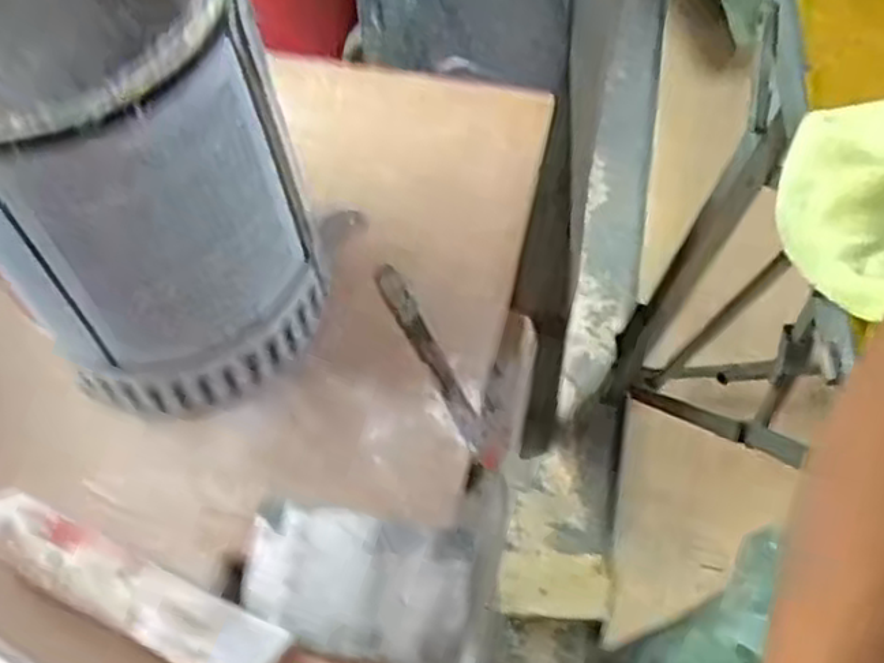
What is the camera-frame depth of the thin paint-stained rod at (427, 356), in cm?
53.3
